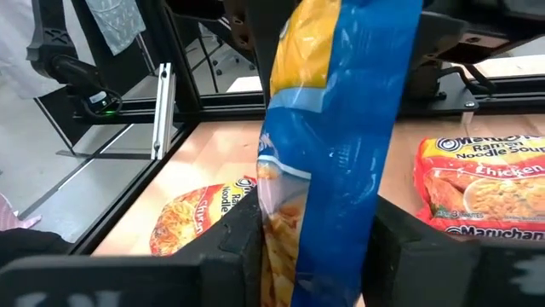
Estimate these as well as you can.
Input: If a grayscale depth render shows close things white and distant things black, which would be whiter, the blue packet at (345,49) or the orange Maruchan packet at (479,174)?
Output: The blue packet.
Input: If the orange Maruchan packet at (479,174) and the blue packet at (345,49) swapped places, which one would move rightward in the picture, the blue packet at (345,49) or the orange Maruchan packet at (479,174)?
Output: The blue packet.
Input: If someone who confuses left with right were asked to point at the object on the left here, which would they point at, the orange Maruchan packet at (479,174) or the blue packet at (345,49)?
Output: The orange Maruchan packet.
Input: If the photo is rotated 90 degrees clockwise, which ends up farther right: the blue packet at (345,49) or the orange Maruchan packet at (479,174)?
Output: The blue packet.
